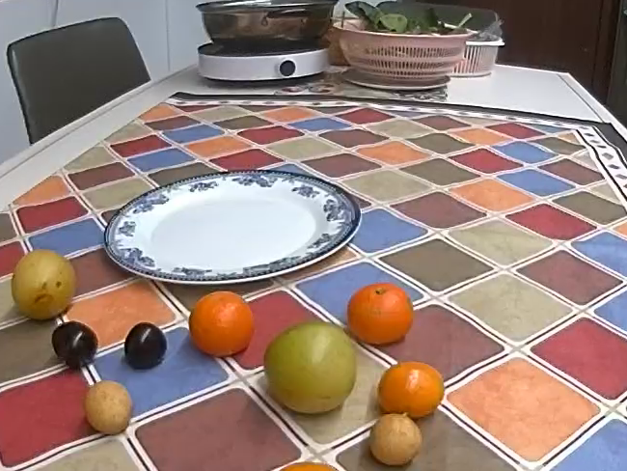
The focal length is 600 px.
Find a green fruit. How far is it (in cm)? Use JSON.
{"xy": [313, 369], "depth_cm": 29.2}
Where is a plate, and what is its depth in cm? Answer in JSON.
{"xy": [238, 225], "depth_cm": 50.1}
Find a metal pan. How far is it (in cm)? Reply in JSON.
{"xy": [286, 19], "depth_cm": 91.2}
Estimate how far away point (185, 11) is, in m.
1.995
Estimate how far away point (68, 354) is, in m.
0.327
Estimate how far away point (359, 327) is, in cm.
36.0
